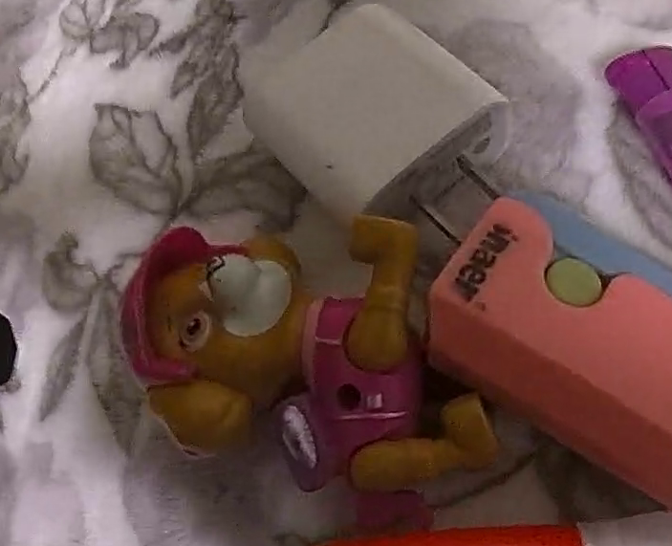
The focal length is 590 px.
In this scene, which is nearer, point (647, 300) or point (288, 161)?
point (647, 300)

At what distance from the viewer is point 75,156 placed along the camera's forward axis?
175 millimetres

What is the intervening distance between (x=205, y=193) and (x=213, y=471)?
0.070 m

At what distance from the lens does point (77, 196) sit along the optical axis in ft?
0.555

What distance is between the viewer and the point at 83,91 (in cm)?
18.5

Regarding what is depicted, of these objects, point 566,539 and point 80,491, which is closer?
point 566,539

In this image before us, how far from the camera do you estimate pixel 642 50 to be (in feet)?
0.388

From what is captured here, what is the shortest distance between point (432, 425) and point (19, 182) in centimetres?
16.4

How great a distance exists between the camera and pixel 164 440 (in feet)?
0.445

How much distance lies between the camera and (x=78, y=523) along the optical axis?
138mm

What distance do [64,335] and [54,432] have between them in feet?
0.087

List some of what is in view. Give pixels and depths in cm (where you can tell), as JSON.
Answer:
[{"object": "coral case", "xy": [591, 386], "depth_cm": 8.5}, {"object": "white charger", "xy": [371, 109], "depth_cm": 11.5}, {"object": "floral blanket", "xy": [16, 156]}, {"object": "toy dog", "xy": [303, 358], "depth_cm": 10.5}]

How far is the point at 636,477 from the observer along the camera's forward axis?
0.084m

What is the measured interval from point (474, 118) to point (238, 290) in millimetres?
54

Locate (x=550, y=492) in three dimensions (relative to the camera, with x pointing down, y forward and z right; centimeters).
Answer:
(4.4, 10.6, 4.2)

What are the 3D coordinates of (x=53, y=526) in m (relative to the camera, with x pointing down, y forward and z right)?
(0.062, 0.141, -0.083)

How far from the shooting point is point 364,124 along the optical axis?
4.49 inches

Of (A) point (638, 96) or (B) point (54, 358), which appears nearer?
(A) point (638, 96)
